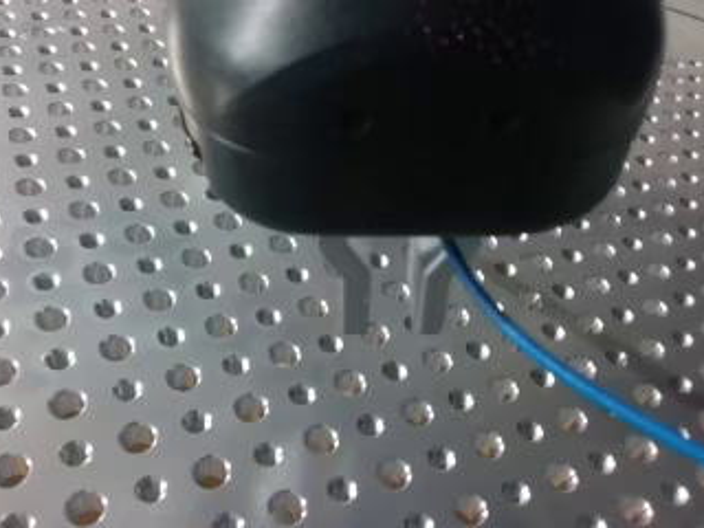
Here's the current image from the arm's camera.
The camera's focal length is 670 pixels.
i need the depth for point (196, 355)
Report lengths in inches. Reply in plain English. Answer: In camera coordinates, point (196, 355) has a depth of 7.2 inches.
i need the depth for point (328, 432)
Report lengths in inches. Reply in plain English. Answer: The z-distance from the camera to point (328, 432) is 6.8 inches.
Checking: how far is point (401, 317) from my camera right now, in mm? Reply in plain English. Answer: From where the picture was taken, point (401, 317) is about 204 millimeters away.
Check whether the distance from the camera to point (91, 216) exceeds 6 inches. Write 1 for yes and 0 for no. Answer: 1
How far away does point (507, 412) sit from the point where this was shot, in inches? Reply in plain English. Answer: From the viewpoint of this photo, point (507, 412) is 7.4 inches away.
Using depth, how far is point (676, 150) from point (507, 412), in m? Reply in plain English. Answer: Going straight from point (676, 150) to point (507, 412) covers 0.180 meters.
